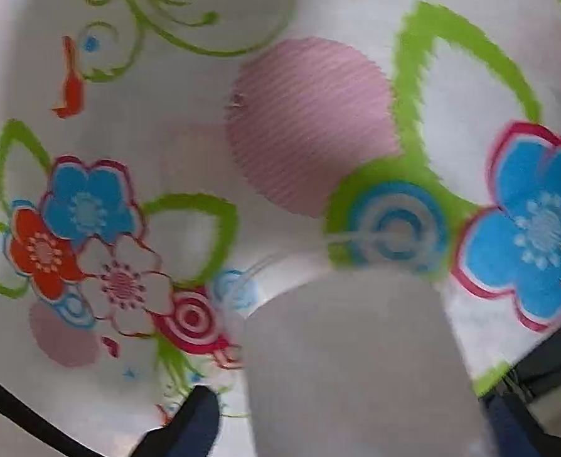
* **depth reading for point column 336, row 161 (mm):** 128
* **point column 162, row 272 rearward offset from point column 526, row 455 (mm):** 73
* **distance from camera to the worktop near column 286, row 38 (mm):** 116
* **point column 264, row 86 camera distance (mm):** 121
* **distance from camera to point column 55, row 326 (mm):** 147
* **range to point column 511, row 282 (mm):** 140
